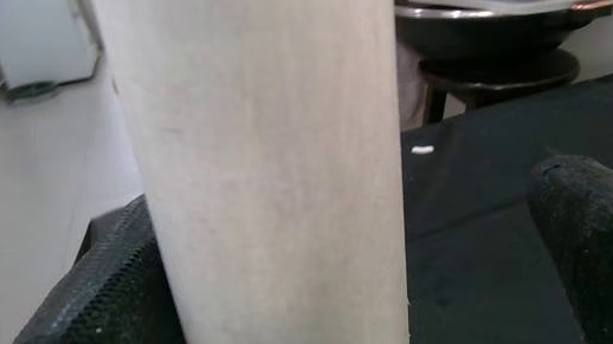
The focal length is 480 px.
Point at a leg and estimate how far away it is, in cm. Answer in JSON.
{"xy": [260, 124], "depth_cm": 5.1}
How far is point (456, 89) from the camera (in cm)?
81.5
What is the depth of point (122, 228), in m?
0.072
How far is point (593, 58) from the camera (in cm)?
84.1
